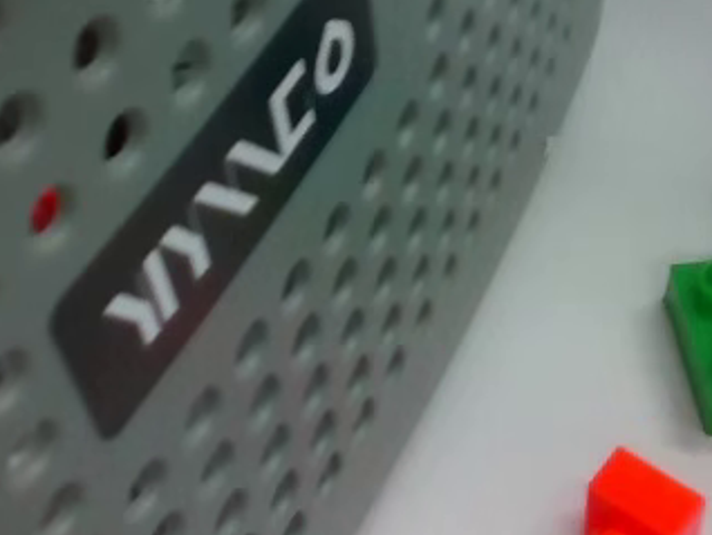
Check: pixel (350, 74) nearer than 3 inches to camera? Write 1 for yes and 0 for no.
0

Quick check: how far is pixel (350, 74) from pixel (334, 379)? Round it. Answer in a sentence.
The distance from pixel (350, 74) to pixel (334, 379) is 2 inches.

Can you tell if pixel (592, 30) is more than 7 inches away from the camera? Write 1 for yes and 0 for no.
1

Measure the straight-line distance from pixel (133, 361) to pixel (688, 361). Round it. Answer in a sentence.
Pixel (688, 361) lies at a distance from pixel (133, 361) of about 5 inches.

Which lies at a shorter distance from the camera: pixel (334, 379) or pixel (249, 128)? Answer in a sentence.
Of pixel (334, 379) and pixel (249, 128), the one in front from the camera's view is pixel (249, 128).

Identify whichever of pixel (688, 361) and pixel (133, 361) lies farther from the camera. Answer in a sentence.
Of pixel (688, 361) and pixel (133, 361), the camera is farther from pixel (688, 361).

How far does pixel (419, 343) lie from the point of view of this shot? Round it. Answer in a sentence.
The z-distance from the camera to pixel (419, 343) is 8 inches.

